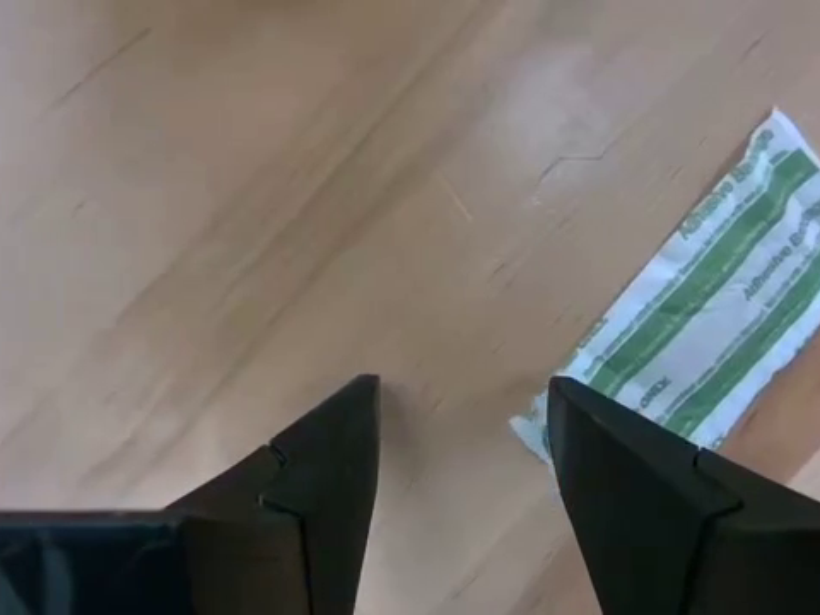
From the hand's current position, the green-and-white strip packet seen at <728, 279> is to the right.
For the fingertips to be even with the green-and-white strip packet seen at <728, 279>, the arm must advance 1.4 cm.
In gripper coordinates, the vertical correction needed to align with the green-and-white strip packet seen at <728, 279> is 2.3 cm up.
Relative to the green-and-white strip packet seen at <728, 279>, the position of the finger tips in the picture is lower.
